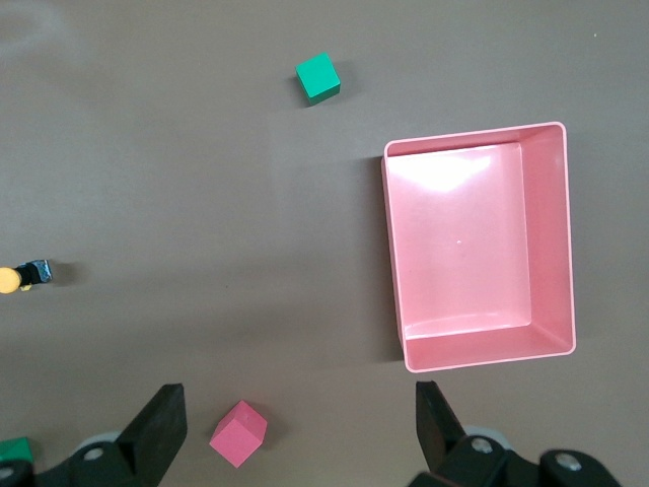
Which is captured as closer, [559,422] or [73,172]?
[73,172]

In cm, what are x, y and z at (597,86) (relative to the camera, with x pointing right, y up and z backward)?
(41.9, 24.5, -60.1)

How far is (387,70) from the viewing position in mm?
598

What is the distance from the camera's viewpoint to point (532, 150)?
1.942ft

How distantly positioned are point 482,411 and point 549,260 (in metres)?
0.282

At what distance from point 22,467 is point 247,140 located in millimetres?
560

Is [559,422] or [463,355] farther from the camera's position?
[559,422]

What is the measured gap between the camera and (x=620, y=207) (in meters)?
0.624

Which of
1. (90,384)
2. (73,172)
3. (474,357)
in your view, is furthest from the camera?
(90,384)

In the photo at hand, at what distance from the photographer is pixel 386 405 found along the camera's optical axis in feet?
2.189

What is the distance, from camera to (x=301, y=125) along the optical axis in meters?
0.609

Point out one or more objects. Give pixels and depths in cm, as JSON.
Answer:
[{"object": "button", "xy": [22, 277], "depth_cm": 56.6}]

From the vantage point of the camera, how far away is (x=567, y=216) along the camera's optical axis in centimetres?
54.7

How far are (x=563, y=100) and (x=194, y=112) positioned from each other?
0.573 metres

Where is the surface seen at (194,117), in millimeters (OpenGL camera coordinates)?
(-206, 198, -606)

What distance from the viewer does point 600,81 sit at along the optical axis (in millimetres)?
600

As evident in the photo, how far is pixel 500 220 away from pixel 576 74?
0.817ft

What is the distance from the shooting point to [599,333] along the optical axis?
0.651 metres
